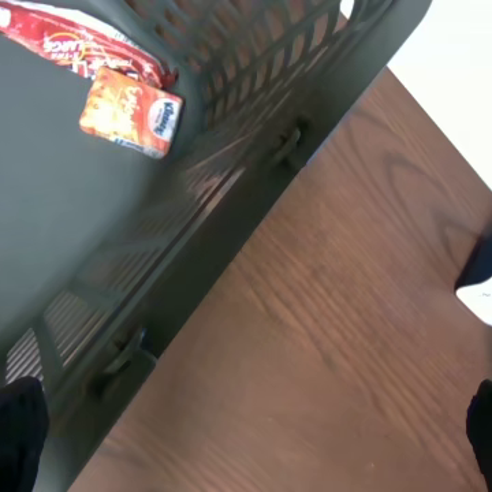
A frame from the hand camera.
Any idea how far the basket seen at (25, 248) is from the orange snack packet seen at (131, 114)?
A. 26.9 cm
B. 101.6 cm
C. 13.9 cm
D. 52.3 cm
C
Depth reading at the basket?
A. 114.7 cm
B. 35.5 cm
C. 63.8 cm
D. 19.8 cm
B
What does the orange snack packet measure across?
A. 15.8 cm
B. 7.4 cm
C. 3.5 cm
B
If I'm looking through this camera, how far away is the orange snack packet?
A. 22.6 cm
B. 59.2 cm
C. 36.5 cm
C
